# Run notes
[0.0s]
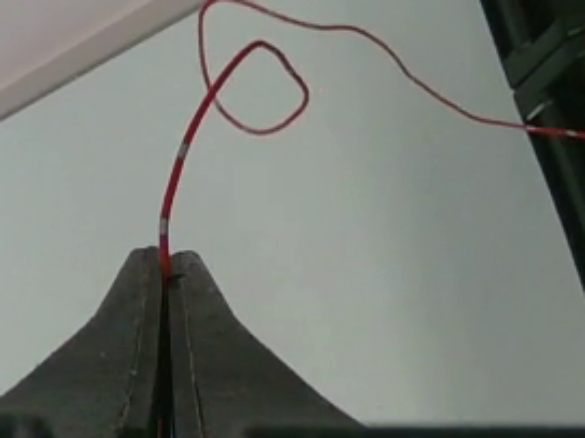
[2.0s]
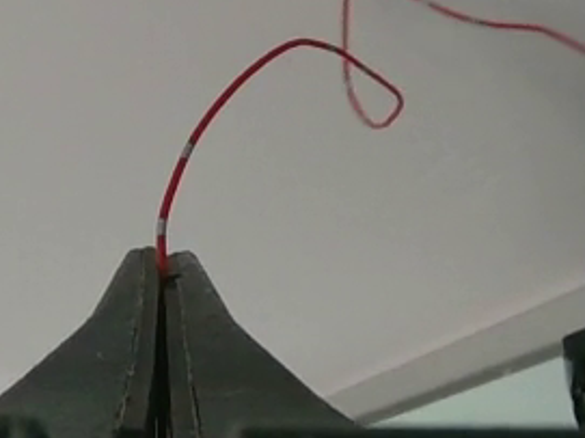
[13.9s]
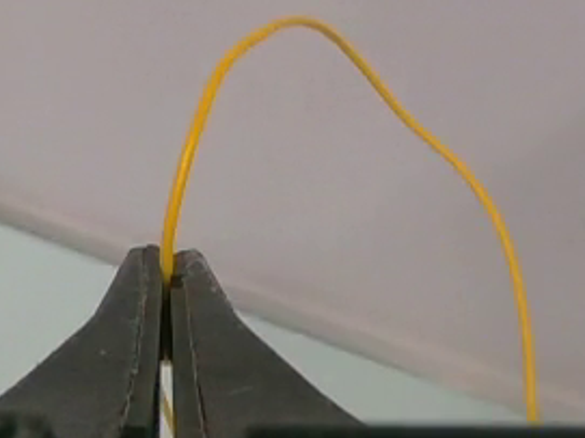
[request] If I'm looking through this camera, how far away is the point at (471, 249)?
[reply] 27.1 in
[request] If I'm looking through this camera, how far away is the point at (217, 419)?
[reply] 3.1 in
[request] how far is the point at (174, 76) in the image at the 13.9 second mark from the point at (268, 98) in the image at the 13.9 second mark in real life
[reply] 3.3 in
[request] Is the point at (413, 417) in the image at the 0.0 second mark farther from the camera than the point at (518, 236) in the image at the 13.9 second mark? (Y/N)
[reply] N
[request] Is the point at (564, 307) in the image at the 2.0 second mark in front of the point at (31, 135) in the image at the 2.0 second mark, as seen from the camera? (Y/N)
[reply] N
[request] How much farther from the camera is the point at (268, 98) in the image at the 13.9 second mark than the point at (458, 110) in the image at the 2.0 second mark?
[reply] 13.6 in
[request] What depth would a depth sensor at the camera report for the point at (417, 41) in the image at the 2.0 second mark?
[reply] 10.7 in
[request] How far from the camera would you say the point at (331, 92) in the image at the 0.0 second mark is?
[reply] 20.5 in
